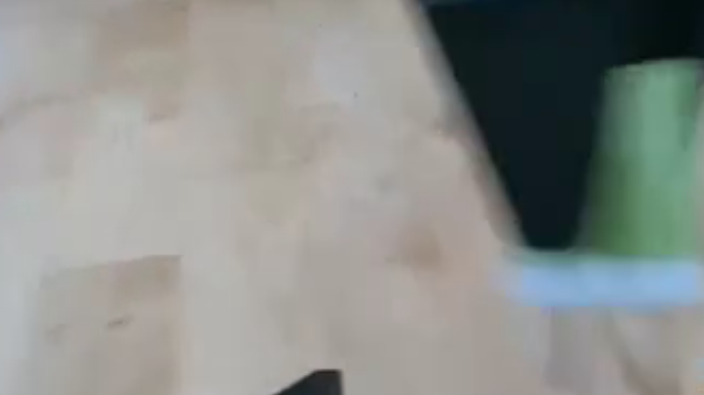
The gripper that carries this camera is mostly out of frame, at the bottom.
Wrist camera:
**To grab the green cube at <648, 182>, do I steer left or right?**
I'm going with right.

